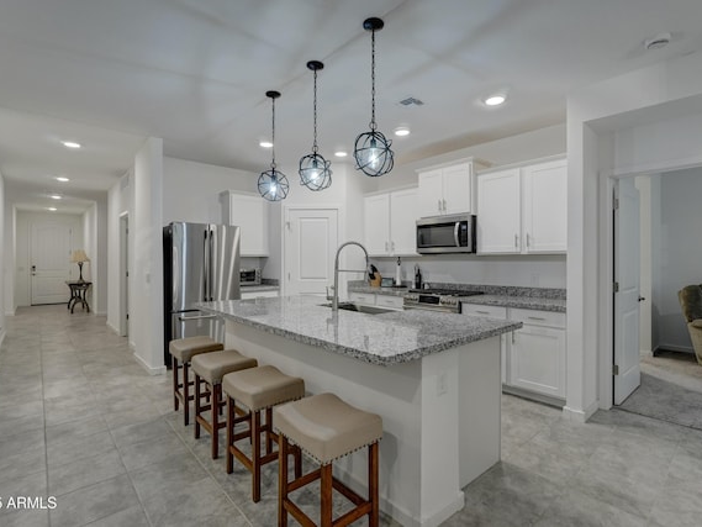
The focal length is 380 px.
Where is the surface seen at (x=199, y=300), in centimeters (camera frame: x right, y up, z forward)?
(-181, -44, 460)

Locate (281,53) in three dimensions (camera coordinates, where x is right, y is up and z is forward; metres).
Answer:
(-0.46, 1.39, 2.54)

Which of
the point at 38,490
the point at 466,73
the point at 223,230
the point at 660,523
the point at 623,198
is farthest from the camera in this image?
the point at 223,230

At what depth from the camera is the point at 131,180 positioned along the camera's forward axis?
537 centimetres

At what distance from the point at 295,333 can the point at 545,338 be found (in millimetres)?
2387

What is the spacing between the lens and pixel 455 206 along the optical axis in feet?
13.8

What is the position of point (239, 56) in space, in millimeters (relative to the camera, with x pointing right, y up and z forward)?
(-742, 1389, 2575)

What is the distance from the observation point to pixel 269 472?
232 cm

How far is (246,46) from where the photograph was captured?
245 centimetres

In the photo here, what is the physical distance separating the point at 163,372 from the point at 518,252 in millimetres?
4047

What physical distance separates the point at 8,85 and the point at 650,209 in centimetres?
694

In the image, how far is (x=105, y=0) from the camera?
205cm

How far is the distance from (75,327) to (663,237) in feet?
32.2

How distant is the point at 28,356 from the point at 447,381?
5.82m

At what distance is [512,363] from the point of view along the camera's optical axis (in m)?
3.50

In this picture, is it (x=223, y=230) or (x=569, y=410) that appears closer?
(x=569, y=410)

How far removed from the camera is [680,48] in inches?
94.1

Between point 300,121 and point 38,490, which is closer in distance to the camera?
point 38,490

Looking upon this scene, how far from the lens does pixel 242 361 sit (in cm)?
264

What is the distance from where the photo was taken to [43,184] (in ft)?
22.6

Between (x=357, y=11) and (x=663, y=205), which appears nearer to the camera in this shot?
(x=357, y=11)

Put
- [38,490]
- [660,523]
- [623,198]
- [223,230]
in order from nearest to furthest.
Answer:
[660,523], [38,490], [623,198], [223,230]

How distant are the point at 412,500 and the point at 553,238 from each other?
2690 millimetres
